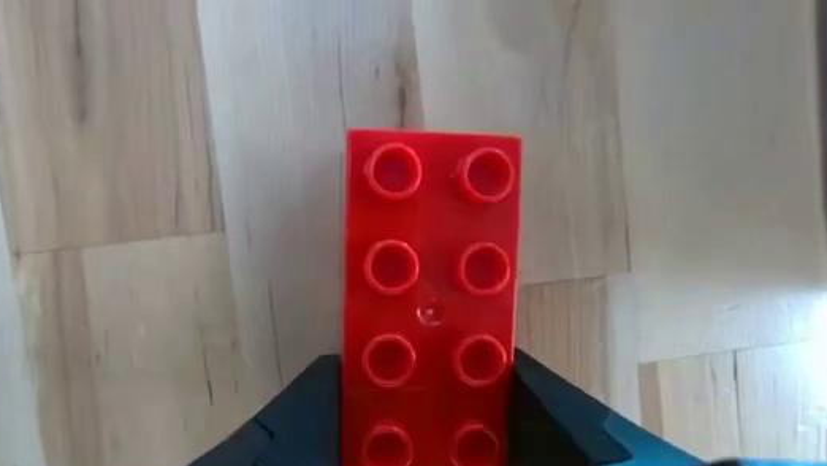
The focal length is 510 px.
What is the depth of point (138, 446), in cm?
10.5
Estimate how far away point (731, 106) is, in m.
0.110
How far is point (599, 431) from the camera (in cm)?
7.0
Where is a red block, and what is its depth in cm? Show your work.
Location: (431, 181)
Edge pixels: (344, 304), (513, 308)
Apparent size = sqrt((513 - 344)^2 + (308 - 304)^2) = 169 px
Physical size: about 3.0 cm
Depth = focal length * physical size / apparent size = 510 * 3.0 / 169 = 9.1 cm
